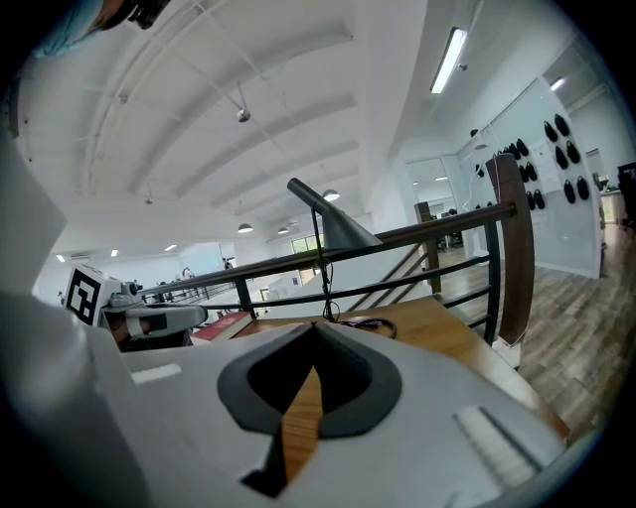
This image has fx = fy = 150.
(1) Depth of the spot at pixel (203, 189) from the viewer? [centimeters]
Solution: approx. 378.7cm
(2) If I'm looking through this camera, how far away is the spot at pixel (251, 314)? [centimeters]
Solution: approx. 82.7cm
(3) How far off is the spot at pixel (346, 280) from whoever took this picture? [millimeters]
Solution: approx. 2101mm
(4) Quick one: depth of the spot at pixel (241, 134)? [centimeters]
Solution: approx. 252.9cm
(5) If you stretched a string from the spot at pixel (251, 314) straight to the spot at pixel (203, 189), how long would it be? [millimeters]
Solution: approx. 4801mm
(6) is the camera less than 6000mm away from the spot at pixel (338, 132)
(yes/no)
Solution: yes
